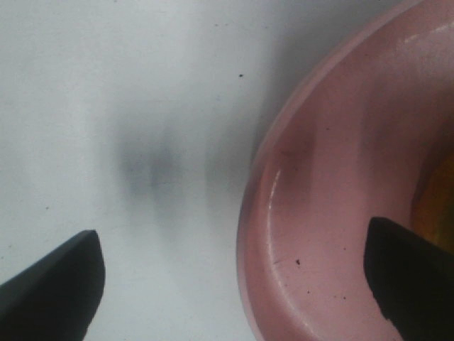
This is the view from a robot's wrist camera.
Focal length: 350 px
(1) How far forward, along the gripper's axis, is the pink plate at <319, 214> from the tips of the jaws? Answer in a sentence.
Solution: Counting only the direction the gripper points, the pink plate at <319, 214> is ahead of the jaw tips by 3.7 cm.
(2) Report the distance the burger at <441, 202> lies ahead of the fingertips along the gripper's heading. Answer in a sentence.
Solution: Projected onto the approach axis, the distance from the fingertips to the burger at <441, 202> comes to 3.4 cm.
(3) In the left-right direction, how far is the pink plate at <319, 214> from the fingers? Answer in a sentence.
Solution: To line the gripper up with the pink plate at <319, 214>, it needs to move 4.2 cm to the right.
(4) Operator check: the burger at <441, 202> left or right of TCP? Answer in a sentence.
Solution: With the gripper as reference, the burger at <441, 202> sits to the right.
